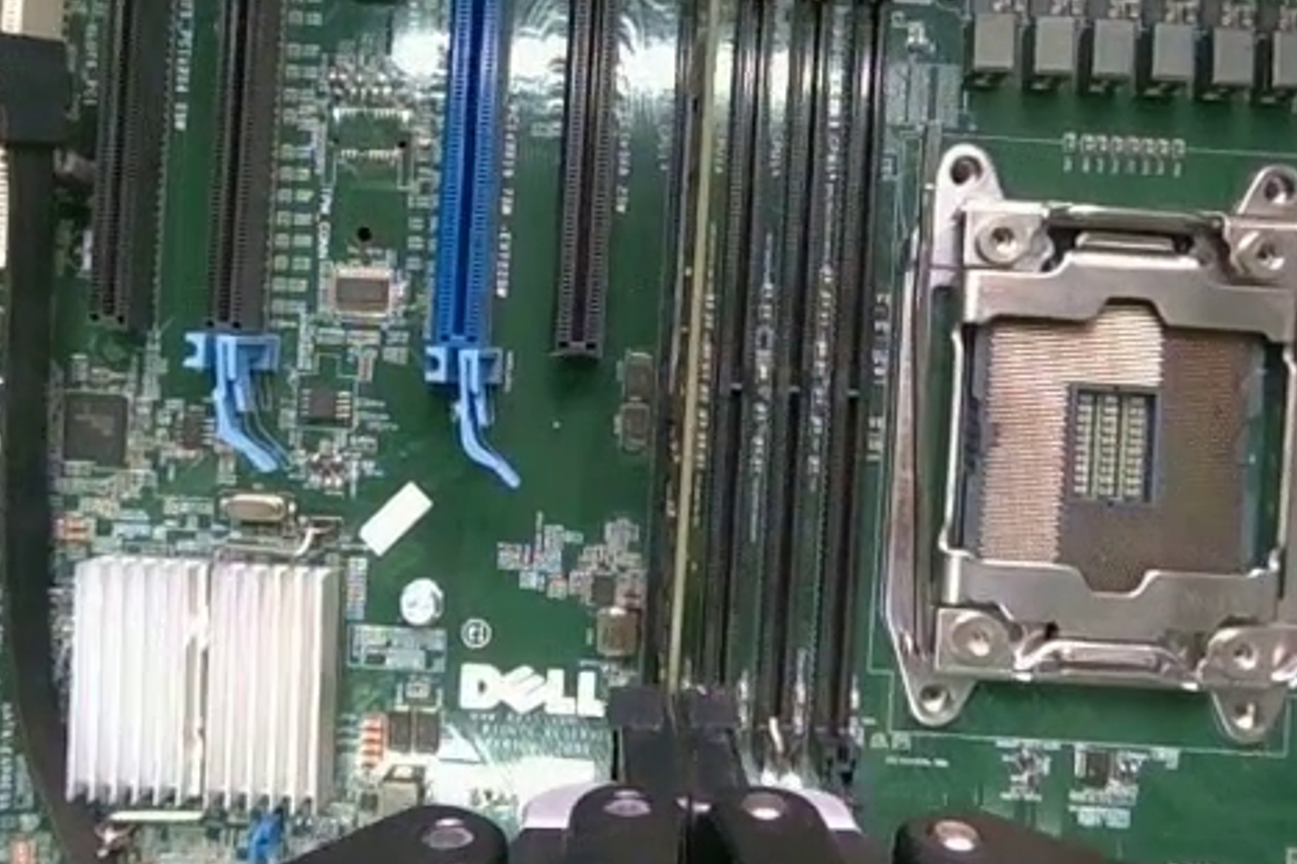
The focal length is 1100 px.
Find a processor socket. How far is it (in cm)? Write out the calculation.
Position in the image: (1137, 354)
Endpoints: (1101, 682), (1127, 208)
Apparent span = √((1127 - 1101)² + (682 - 208)²) = 475 px
Physical span ≈ 8.3 cm
Depth = focal length × physical span / apparent span = 1100 × 8.3 / 475 = 19.2 cm
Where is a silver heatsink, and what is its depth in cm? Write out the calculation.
Position in the image: (204, 665)
Endpoints: (72, 677), (335, 688)
Apparent span = √((335 - 72)² + (688 - 677)²) = 263 px
Physical span ≈ 4.4 cm
Depth = focal length × physical span / apparent span = 1100 × 4.4 / 263 = 18.4 cm
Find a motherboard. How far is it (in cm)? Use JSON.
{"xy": [704, 179], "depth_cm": 19.3}
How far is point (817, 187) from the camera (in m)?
0.19
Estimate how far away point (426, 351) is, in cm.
18.2
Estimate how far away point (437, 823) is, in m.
0.10
